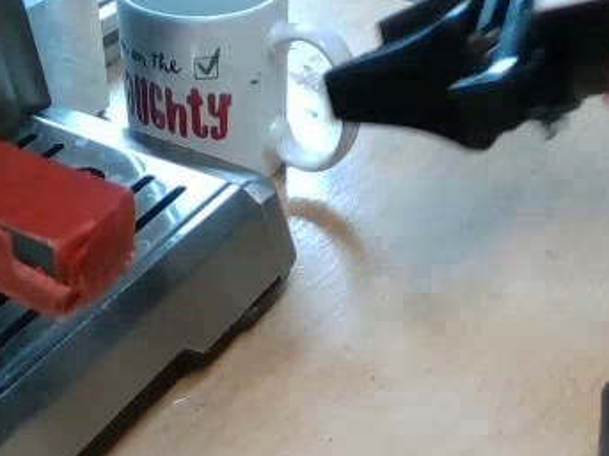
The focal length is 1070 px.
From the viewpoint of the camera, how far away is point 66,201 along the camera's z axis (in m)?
0.177

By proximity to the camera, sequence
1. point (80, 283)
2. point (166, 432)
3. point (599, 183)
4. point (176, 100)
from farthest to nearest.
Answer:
point (599, 183)
point (176, 100)
point (166, 432)
point (80, 283)

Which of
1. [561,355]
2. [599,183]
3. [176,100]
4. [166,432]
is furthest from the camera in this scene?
[599,183]

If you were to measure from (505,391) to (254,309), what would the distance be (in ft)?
0.352

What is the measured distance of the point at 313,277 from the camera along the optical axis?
47.4 centimetres

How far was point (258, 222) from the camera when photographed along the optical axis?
1.404ft

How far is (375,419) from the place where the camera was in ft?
1.324

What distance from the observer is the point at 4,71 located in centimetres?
46.0

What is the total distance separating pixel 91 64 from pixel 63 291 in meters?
0.414

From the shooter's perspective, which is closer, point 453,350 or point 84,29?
point 453,350

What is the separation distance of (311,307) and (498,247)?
9.6 centimetres

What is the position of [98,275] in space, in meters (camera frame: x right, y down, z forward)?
(-0.034, 0.008, 0.177)

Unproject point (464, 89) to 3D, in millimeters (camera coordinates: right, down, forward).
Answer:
(57, -49, 386)

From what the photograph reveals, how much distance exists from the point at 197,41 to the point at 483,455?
212 millimetres

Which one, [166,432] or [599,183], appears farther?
[599,183]

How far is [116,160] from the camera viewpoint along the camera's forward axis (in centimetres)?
44.6

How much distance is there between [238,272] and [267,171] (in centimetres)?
12.3

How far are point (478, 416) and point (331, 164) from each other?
6.47 inches

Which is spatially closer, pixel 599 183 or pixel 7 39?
pixel 7 39

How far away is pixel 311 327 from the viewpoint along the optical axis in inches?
17.55

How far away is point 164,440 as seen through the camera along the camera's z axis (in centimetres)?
39.3

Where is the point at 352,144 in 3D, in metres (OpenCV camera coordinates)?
(0.025, -0.044, 0.565)

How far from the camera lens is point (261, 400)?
411mm
